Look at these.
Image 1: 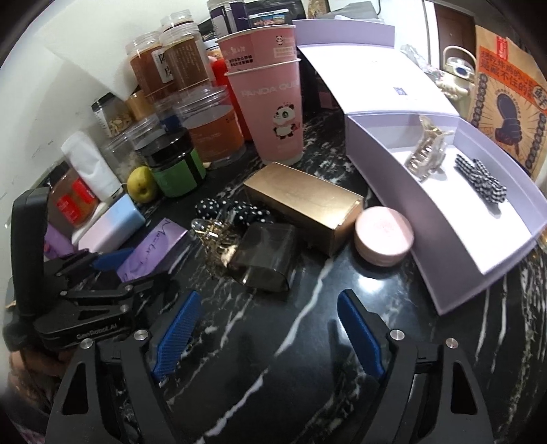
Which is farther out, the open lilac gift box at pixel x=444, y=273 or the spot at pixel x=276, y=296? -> The spot at pixel x=276, y=296
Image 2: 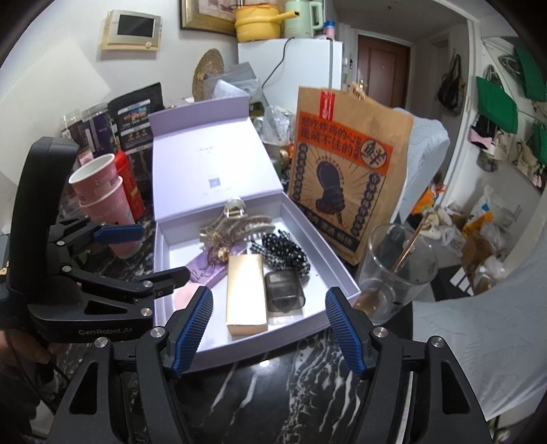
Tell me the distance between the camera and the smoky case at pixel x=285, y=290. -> Approx. 9.4 in
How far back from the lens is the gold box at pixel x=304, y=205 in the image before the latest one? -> Approx. 6.2 in
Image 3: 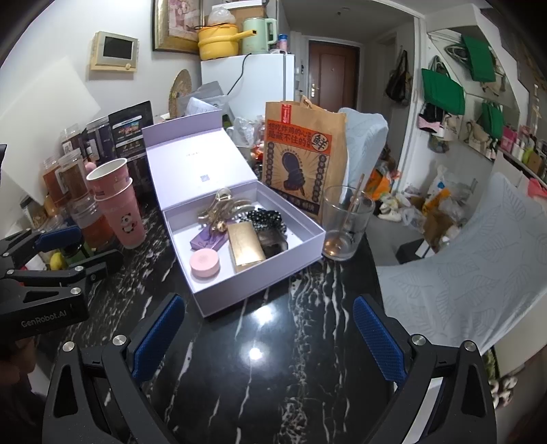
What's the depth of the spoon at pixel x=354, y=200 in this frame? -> Approx. 13.5 in
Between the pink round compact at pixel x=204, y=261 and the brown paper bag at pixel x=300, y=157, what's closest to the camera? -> The pink round compact
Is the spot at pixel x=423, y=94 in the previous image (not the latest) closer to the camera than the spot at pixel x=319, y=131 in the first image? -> Nope
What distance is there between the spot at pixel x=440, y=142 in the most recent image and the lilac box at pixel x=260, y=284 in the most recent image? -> Approx. 82.5 in
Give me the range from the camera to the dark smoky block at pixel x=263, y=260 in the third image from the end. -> Approx. 5.5 in
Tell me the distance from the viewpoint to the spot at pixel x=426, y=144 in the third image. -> Approx. 56.6 in
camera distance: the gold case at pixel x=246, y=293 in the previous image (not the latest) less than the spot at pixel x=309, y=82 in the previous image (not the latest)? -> Yep
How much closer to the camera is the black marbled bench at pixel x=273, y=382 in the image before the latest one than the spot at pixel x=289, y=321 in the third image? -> 3.2 in
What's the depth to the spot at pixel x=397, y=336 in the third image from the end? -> Approx. 2.6 in
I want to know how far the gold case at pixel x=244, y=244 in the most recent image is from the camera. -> Approx. 13.0 in
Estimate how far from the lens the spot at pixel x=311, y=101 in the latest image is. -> Approx. 126.8 in
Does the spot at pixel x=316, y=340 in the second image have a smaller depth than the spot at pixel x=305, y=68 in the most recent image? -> Yep
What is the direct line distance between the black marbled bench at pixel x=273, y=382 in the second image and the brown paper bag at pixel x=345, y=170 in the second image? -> Approx. 10.5 in
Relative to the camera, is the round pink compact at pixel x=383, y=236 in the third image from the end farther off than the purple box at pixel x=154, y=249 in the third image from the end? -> Nope
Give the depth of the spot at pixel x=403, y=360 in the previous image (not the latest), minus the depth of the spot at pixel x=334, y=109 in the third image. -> -125.6 in
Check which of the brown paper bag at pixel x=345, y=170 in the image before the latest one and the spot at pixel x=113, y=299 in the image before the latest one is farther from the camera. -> The brown paper bag at pixel x=345, y=170 in the image before the latest one
